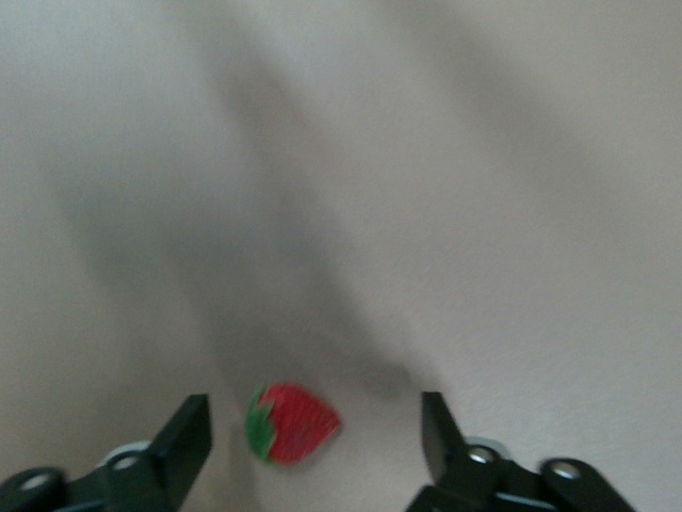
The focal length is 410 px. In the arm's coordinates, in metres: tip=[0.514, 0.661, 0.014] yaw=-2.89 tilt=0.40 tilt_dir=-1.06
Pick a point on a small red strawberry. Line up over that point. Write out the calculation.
Small red strawberry: at (290, 421)
Spot straight below the gripper: (323, 404)
Offset right in the picture ≈ -0.013 m
Offset up in the picture ≈ -0.007 m
Picture right, in the arm's axes = (cos(yaw), sin(yaw)) = (cos(-2.89), sin(-2.89)) = (-0.969, -0.249)
Picture up, in the arm's axes = (-sin(yaw), cos(yaw)) = (0.249, -0.969)
Move = offset right × picture right + offset up × picture up = -0.013 × (-0.969, -0.249) + (-0.007) × (0.249, -0.969) = (0.011, 0.010) m
New position = tip + move = (0.514, 0.661) + (0.011, 0.010) = (0.525, 0.671) m
Length of the move = √(0.011² + 0.010²) = 0.015 m
Lined up before moving (within 0.02 m)? 0.015 < 0.02, so yes
